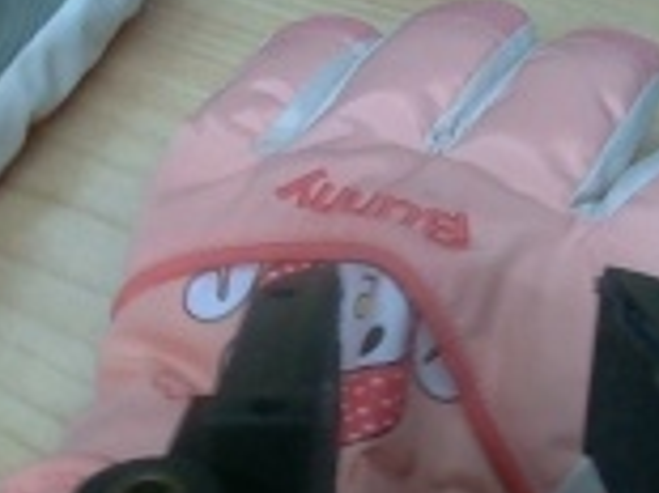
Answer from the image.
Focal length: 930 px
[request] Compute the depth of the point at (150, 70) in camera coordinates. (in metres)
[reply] about 0.216 metres
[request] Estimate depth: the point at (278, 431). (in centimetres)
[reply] about 7.4 centimetres
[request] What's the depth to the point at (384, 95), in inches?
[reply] about 7.1 inches
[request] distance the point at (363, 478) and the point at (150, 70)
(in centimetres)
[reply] about 12.0 centimetres
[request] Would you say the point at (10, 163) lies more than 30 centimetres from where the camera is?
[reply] nope
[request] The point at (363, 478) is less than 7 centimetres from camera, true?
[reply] nope
